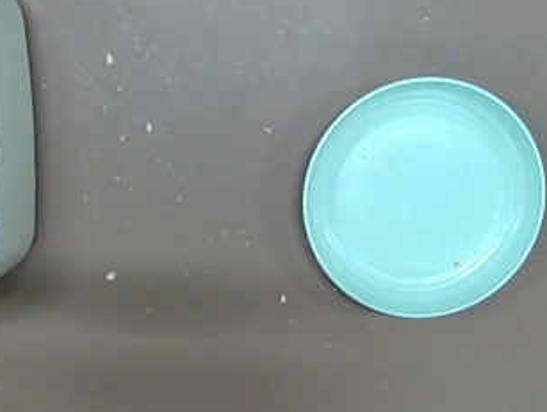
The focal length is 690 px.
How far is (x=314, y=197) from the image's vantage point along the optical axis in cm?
58.4

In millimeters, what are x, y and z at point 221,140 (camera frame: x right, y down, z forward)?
(-45, -55, 583)

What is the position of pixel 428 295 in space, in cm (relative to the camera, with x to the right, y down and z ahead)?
(13.0, 7.6, 60.8)

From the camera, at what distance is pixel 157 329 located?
0.60 metres

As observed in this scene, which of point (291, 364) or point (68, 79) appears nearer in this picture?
point (68, 79)

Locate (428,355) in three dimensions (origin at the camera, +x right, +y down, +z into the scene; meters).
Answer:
(0.134, 0.132, 0.625)

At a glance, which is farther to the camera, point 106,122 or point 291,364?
point 291,364

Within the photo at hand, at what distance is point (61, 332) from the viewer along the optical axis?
58.8 cm

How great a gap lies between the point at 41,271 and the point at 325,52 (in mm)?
304

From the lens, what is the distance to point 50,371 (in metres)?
0.59

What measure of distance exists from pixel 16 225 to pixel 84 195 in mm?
82

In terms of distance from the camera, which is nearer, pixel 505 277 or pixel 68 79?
pixel 68 79

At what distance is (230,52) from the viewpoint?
1.888ft

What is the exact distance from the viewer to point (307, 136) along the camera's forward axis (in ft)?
1.94

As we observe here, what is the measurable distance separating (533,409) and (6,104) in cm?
51.8

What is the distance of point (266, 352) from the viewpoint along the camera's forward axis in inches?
24.00

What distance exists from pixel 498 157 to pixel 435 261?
0.10 meters

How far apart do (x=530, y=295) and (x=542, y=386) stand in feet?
0.28

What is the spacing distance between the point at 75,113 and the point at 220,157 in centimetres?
12.7

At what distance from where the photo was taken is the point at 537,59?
60.4 cm

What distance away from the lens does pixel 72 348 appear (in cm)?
59.1
